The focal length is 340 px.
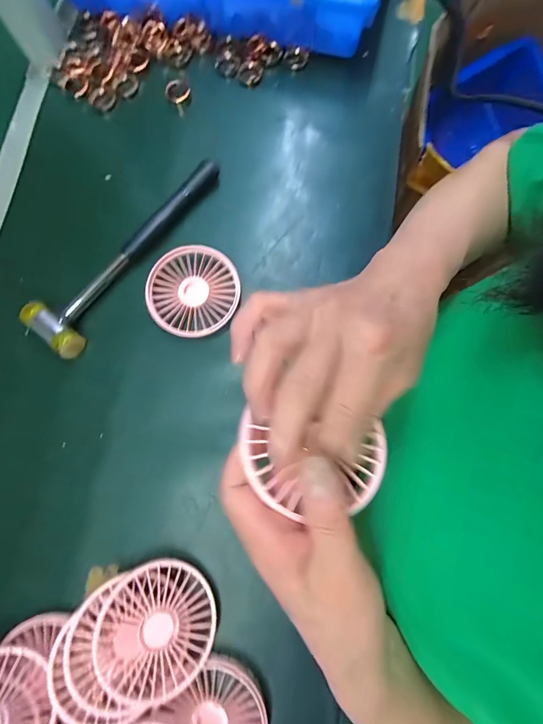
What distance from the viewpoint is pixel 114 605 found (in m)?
0.257

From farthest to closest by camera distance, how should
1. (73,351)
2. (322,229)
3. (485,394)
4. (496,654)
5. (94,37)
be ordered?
(94,37)
(322,229)
(73,351)
(485,394)
(496,654)

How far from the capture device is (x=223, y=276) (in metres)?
0.335

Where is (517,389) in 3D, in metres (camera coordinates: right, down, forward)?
(0.129, 0.015, 0.179)

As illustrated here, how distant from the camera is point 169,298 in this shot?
33.4 cm

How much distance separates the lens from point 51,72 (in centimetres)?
38.2

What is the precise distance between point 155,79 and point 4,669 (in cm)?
57.6

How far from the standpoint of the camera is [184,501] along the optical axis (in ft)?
1.009

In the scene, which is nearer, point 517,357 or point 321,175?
point 517,357

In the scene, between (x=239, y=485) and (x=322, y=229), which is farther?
(x=322, y=229)

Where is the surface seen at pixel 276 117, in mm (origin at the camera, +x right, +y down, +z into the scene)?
(6, -276, 385)

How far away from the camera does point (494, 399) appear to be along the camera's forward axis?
18.9 cm

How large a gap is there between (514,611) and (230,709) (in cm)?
24.0

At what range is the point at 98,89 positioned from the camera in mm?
381

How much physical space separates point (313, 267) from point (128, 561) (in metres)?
0.320

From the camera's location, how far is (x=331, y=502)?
0.519ft

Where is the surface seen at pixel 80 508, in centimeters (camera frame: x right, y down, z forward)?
(-17.2, 13.3, 30.8)

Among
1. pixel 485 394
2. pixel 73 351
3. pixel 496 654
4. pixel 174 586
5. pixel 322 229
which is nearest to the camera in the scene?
pixel 496 654

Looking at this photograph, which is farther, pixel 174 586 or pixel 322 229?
pixel 322 229

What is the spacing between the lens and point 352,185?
0.363m

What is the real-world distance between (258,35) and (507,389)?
454 mm

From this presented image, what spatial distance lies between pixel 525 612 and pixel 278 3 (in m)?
0.525

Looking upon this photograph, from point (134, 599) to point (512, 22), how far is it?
0.991m
